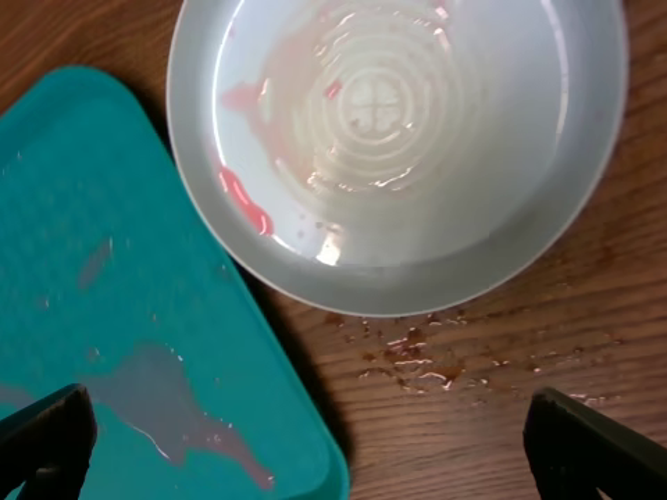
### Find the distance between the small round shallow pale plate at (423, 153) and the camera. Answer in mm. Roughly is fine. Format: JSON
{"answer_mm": 206}

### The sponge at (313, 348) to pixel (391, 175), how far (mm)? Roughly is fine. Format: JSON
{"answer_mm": null}

